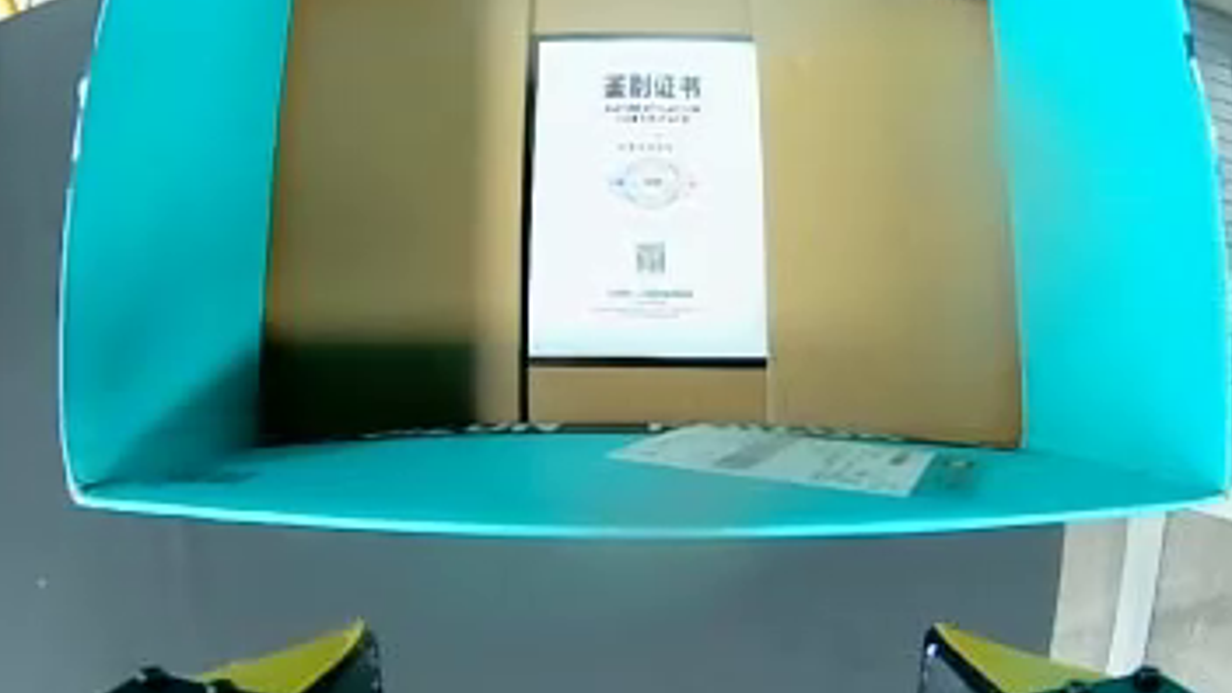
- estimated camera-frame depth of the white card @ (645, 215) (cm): 34.6
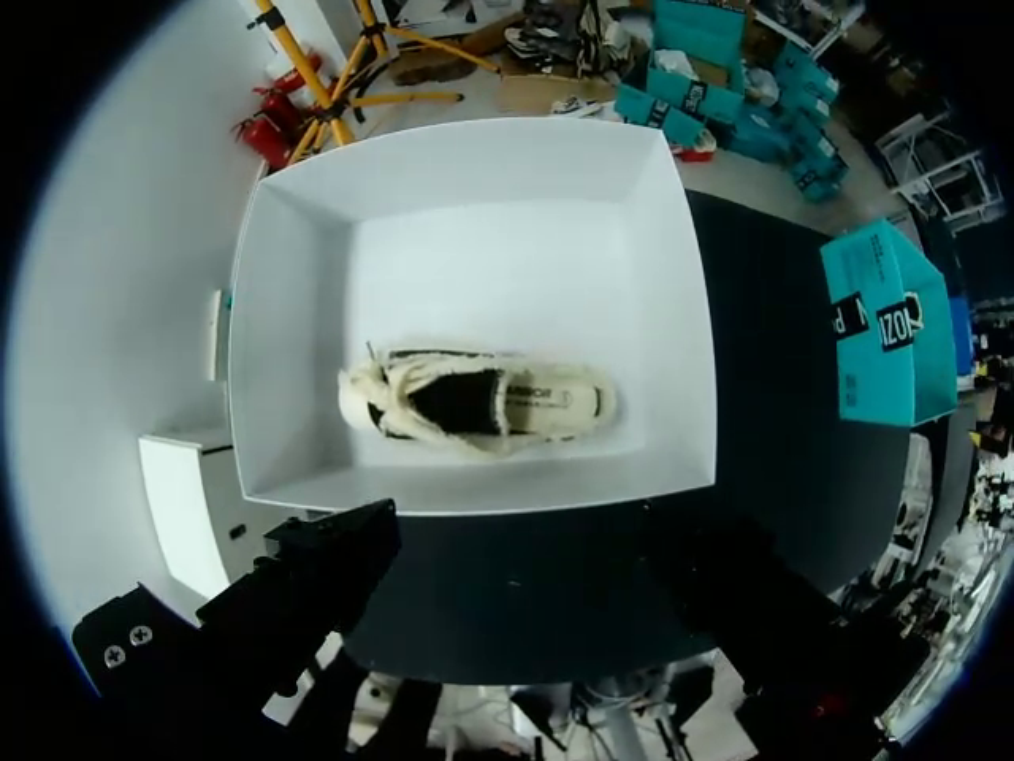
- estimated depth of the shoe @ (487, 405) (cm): 27.7
